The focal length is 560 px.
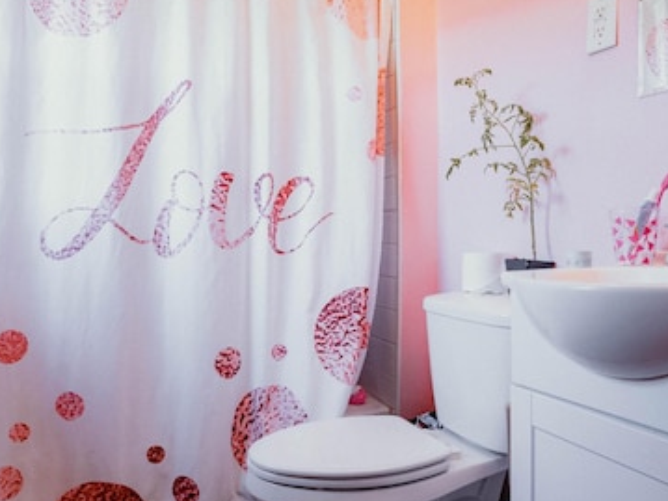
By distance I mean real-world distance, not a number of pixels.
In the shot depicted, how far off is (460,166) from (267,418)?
959 mm

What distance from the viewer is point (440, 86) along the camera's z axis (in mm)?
1861

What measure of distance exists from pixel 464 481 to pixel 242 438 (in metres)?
0.67

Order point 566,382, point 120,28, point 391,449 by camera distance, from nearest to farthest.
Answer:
1. point 566,382
2. point 391,449
3. point 120,28

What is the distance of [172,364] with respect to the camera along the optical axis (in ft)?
5.06

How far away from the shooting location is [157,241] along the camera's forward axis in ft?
4.98

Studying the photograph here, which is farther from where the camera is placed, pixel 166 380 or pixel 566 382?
pixel 166 380

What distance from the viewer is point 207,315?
61.7 inches

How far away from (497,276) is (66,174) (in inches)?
45.1

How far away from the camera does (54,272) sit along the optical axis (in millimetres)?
1437

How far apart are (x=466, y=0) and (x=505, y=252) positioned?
77 cm

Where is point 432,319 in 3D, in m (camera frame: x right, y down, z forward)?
(0.23, 0.17, 1.37)

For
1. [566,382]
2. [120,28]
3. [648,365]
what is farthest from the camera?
[120,28]

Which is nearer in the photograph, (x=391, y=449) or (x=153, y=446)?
(x=391, y=449)

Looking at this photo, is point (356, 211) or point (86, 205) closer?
point (86, 205)

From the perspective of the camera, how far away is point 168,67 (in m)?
1.53

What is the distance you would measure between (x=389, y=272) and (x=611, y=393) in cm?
108

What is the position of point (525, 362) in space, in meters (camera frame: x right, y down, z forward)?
(0.33, 0.20, 1.00)

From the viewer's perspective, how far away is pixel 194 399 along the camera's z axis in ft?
5.13

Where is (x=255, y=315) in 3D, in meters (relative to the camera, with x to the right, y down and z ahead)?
(-0.23, 0.19, 1.62)

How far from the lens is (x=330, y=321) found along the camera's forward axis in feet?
5.54

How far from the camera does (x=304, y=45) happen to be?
5.47 feet

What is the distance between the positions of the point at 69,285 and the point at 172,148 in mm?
466
